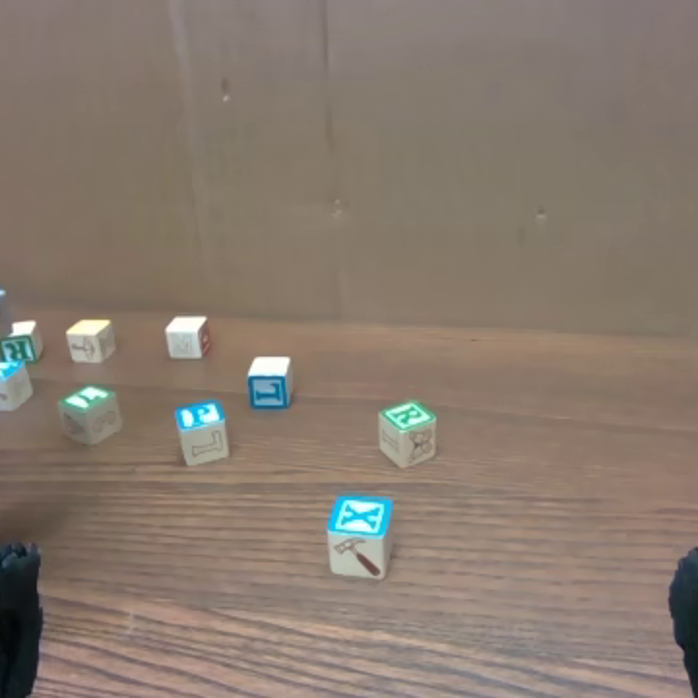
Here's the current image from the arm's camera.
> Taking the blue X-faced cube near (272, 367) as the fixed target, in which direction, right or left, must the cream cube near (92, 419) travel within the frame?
right
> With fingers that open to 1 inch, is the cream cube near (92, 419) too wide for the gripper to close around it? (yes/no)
yes
